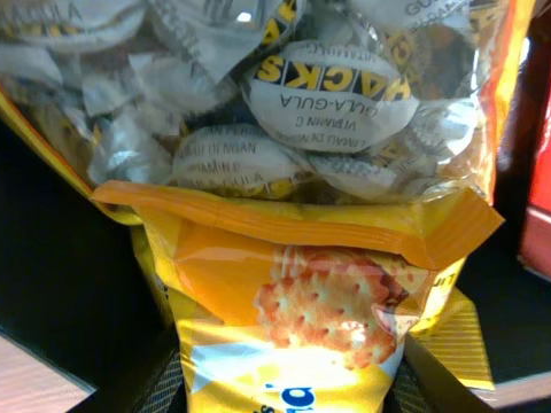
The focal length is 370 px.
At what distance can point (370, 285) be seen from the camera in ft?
0.20

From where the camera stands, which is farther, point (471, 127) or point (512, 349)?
point (512, 349)

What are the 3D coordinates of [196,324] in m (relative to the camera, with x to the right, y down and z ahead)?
(-0.014, 0.022, 0.069)

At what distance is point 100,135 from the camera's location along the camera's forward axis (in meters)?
0.07

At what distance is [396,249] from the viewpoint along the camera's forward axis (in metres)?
0.06

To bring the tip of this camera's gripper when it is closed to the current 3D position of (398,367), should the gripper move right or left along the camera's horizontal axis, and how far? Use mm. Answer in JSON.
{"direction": "right", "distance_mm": 24}

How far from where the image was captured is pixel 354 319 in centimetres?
6.3

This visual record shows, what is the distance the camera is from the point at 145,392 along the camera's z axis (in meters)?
0.06

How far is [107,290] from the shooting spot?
3.42 inches

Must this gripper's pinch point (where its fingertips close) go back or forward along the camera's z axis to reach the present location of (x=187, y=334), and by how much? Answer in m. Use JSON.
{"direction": "back", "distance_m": 0.025}

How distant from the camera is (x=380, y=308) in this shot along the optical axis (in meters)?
0.06

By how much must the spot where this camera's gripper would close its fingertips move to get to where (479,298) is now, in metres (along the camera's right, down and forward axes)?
(0.061, -0.006, 0.016)

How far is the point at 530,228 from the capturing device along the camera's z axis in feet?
0.33

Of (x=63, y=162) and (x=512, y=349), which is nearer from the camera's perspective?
(x=63, y=162)

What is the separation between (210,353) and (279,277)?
0.87 inches

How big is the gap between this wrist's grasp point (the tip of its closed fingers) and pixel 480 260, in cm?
7.0

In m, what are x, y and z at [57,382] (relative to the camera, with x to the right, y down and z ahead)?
(-0.134, 0.108, 0.229)

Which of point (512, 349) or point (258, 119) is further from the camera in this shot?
point (512, 349)

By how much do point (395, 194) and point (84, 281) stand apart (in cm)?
6.7

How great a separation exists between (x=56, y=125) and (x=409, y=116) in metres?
0.06

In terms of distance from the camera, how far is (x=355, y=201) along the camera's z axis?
6.8cm

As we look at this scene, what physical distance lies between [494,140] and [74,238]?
0.292ft

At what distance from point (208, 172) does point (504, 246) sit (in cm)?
10.1

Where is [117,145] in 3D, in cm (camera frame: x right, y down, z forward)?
(-2.8, -1.1, 6.6)

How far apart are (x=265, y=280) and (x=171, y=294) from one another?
19 mm
